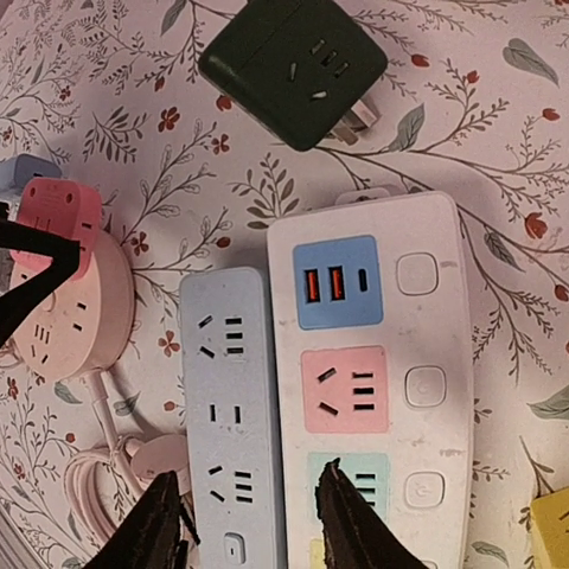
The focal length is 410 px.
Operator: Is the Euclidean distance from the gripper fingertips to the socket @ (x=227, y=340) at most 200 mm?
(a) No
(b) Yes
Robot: b
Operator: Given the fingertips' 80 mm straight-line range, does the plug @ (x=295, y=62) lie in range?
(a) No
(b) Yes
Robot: a
